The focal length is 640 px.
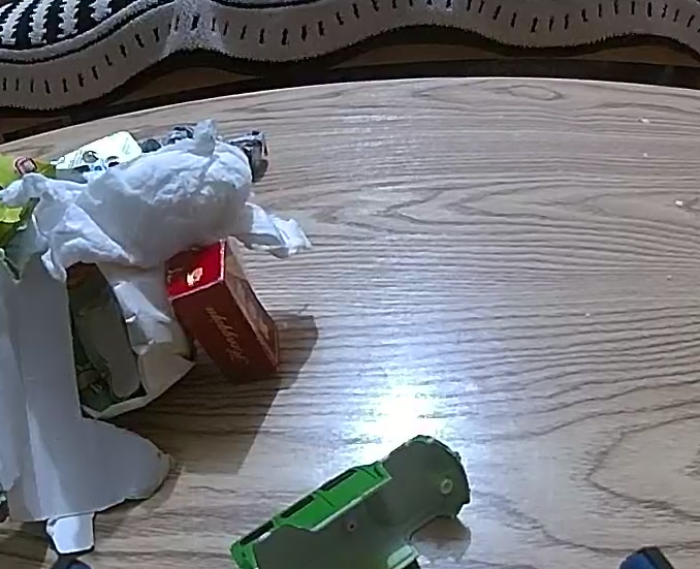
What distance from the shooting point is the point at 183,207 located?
241 millimetres

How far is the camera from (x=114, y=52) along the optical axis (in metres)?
0.996

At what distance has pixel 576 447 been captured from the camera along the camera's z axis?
222mm

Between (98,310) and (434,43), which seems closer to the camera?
(98,310)

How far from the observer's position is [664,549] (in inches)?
7.27

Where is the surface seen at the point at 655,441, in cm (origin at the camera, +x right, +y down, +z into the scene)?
(11.9, 5.8, 22.1)

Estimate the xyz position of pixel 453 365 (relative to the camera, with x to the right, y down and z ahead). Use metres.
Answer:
(0.043, 0.033, 0.261)

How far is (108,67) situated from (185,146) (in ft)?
2.953

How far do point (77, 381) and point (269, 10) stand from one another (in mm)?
883

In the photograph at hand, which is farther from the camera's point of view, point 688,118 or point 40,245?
point 688,118

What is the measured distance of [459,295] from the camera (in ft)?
0.967

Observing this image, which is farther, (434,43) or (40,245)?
(434,43)

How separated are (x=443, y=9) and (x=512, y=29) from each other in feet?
0.402

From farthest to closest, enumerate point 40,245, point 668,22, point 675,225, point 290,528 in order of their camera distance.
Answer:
point 668,22 → point 675,225 → point 40,245 → point 290,528

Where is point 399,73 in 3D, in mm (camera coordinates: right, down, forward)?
(83, -370, 1063)

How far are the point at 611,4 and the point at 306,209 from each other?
0.885 meters

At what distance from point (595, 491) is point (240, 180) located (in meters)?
0.184

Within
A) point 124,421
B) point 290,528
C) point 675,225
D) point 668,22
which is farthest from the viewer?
point 668,22

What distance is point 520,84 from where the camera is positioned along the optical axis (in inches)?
19.43

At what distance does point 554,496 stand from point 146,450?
0.154 meters

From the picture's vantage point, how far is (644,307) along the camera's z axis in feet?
0.917

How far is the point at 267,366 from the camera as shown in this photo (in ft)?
0.858

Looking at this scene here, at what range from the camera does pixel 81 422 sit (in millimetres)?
228
